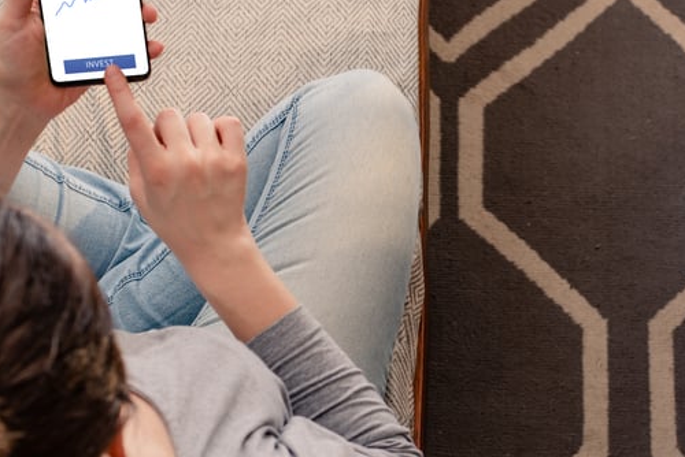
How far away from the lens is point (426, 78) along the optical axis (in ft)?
4.45

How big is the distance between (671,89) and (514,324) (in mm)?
484

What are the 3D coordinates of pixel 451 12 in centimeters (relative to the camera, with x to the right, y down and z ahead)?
(18, -36, 185)

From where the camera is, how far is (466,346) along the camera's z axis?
161cm

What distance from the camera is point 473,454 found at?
1534mm

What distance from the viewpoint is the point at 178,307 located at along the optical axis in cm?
106

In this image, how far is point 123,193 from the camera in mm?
1168

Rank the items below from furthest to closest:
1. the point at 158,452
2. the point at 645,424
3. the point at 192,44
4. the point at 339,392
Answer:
the point at 645,424 > the point at 192,44 > the point at 339,392 > the point at 158,452

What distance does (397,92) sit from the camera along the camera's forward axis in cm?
113

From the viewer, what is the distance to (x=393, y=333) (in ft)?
3.51

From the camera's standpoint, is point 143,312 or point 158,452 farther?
point 143,312

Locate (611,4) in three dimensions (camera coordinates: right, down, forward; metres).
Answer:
(0.45, -0.37, 1.84)

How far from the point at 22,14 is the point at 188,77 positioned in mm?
263

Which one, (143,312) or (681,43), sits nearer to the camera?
(143,312)

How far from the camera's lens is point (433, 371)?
159cm

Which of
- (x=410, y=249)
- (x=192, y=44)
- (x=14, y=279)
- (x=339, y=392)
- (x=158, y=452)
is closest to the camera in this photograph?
(x=14, y=279)

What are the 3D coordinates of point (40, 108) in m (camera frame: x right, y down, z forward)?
(-0.28, -0.11, 1.03)

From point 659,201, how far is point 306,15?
27.5 inches

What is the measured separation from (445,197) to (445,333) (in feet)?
0.74

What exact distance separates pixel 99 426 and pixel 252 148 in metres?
0.59

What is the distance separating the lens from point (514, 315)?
162 cm

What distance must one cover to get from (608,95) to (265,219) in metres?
0.87

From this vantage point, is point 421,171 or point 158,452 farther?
point 421,171
